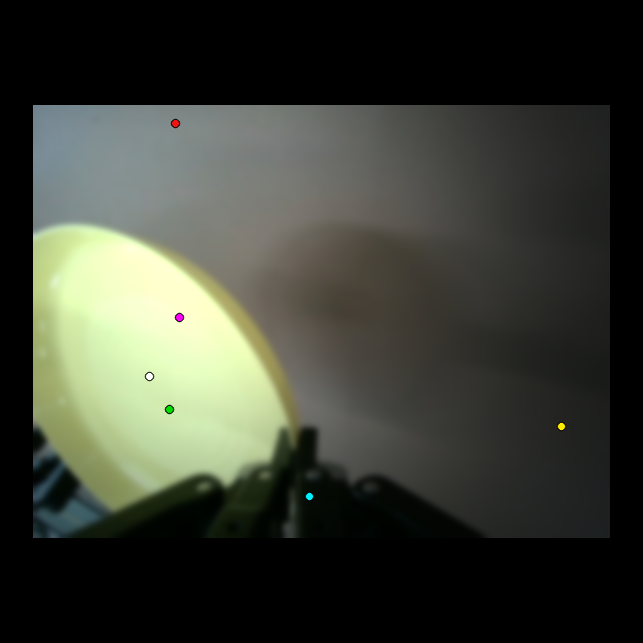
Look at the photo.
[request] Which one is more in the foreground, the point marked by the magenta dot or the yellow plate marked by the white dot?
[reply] the point marked by the magenta dot
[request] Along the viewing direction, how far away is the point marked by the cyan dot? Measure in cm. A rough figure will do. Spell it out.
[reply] eleven centimetres
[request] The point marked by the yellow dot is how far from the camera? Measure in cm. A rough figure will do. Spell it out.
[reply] twenty-nine centimetres
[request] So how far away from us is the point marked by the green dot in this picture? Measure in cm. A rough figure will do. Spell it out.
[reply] twenty centimetres
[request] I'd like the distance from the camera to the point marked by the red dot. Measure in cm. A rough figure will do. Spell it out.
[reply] thirty centimetres
